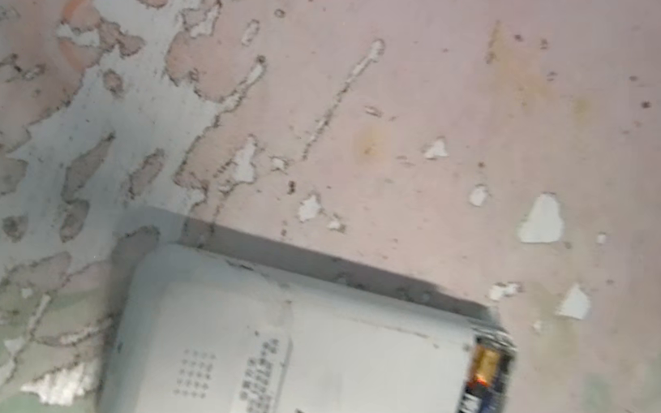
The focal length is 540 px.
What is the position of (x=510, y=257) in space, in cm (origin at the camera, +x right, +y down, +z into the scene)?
(5.9, 1.7, 21.1)

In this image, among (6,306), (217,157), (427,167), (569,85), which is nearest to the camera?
(6,306)

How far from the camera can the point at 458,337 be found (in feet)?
0.593

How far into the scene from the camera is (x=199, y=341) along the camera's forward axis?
137 millimetres

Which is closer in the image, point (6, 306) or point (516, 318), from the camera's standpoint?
point (6, 306)

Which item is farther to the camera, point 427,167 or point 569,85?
point 569,85

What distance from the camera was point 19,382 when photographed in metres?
0.126

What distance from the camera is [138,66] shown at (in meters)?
0.133

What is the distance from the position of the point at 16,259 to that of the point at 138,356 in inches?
1.51

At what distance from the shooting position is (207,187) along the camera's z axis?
5.81 inches

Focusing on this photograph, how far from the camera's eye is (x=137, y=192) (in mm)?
137

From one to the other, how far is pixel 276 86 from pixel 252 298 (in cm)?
5.6

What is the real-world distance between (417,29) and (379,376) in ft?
0.323

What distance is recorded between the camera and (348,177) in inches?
6.75

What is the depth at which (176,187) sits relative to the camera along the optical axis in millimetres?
143

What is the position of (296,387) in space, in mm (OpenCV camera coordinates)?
(-11, 47, 153)

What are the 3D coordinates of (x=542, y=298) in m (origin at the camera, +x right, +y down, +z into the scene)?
(0.072, 0.031, 0.221)

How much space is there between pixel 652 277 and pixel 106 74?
0.225 meters

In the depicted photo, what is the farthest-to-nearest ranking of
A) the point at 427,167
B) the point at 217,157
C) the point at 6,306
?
the point at 427,167
the point at 217,157
the point at 6,306

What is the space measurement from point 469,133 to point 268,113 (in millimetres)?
73

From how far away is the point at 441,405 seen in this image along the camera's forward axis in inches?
7.03

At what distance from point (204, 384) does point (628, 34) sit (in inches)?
7.58

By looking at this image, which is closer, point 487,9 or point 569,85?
point 487,9
